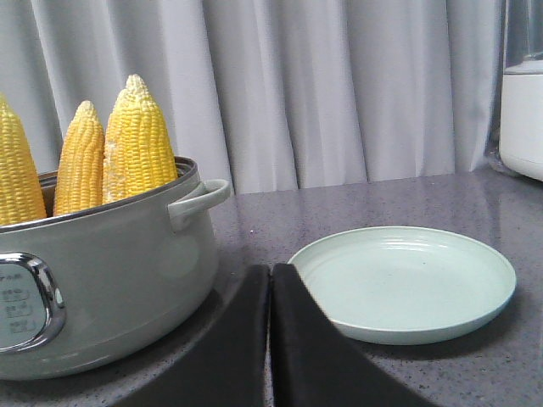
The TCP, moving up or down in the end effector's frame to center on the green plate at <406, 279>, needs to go 15.6 cm down.
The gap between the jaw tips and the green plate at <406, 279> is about 32.1 cm.
